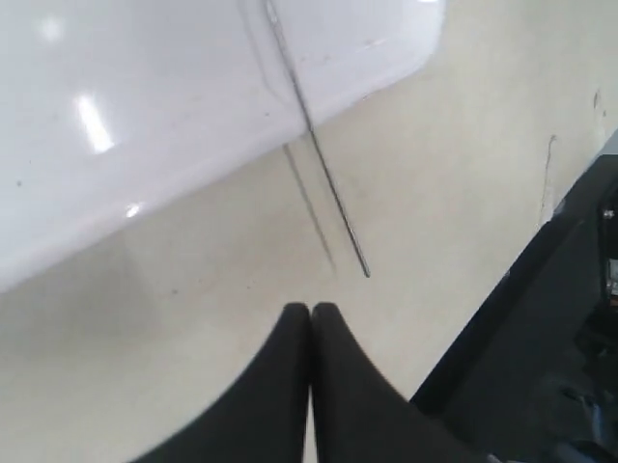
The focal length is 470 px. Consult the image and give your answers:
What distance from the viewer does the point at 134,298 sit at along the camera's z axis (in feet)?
0.487

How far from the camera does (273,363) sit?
0.086m

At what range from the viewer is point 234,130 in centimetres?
16.2

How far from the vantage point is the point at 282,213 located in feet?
0.611

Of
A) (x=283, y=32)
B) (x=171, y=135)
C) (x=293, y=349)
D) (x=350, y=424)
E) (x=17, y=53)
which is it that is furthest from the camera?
(x=283, y=32)

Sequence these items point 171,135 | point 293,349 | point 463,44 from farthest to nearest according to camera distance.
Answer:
point 463,44 > point 171,135 > point 293,349

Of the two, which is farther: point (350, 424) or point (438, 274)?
point (438, 274)

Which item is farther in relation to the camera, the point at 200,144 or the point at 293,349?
the point at 200,144

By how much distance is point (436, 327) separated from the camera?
0.895 ft

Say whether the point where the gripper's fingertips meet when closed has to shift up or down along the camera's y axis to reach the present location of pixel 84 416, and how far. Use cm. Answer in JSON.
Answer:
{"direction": "down", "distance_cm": 2.9}

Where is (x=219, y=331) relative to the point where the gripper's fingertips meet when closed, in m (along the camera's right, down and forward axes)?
(-0.033, 0.012, 0.052)

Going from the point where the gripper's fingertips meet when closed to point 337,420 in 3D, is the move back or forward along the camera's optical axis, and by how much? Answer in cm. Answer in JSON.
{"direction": "back", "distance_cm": 5.1}

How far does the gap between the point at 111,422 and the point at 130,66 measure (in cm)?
10.8

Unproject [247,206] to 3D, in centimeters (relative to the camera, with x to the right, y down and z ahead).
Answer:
(-2.2, -0.1, 17.4)

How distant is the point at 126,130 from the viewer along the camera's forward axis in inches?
5.48

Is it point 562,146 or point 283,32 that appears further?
point 562,146

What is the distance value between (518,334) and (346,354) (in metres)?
0.365

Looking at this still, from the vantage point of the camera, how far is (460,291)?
0.944 feet

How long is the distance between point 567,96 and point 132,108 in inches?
13.95

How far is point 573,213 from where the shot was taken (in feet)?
1.217

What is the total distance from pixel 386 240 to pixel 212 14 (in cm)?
13.2

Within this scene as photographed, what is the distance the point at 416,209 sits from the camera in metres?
0.249

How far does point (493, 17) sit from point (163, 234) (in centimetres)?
24.0

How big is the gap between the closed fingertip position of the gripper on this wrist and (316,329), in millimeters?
22

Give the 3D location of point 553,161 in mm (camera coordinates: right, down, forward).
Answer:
(190, -37, 371)

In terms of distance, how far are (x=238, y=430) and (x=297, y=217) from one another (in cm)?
13.0

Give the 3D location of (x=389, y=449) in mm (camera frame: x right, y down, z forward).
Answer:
(10, 31, 61)
